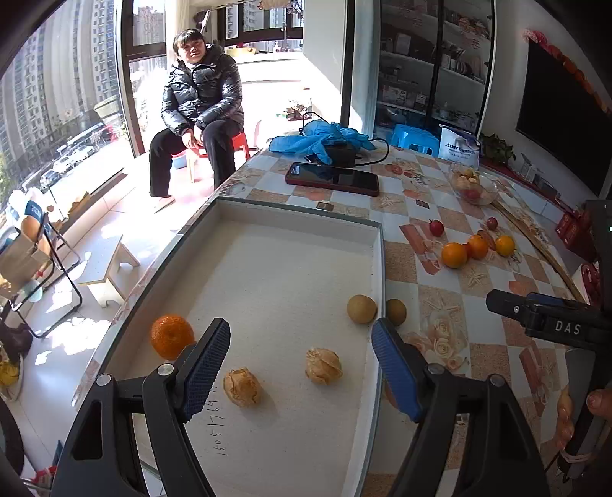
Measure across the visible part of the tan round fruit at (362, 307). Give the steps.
True span ≈ 2.6 cm
Edge pixels: (362, 294), (362, 324)
Span in the image = 324 − 294 = 30 px
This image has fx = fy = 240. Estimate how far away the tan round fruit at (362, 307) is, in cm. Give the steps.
Depth = focal length × true span ÷ span in the image = 240 × 2.6 ÷ 30 = 20.8 cm
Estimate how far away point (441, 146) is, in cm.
135.8
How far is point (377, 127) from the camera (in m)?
1.561
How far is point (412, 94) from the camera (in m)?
1.328
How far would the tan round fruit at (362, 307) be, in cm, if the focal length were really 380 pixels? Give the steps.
Depth = focal length × true span ÷ span in the image = 380 × 2.6 ÷ 30 = 32.9 cm
